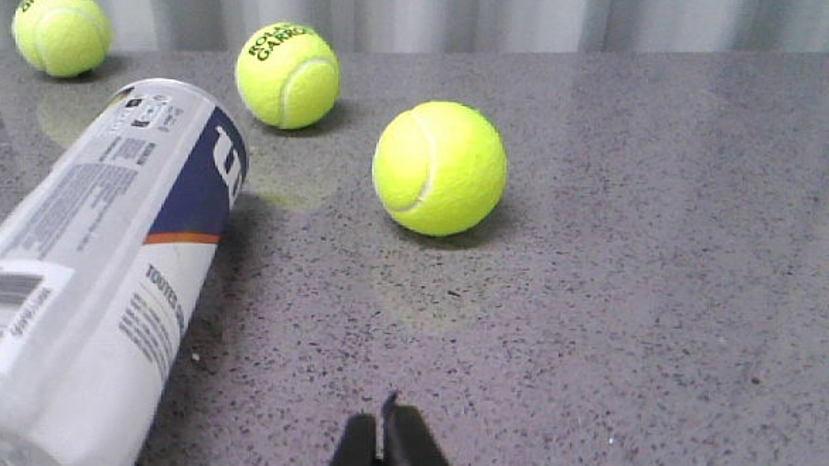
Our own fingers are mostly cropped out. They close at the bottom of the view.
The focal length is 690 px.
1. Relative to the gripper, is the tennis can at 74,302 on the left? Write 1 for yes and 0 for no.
1
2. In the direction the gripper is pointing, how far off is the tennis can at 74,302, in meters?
Estimated 0.091 meters.
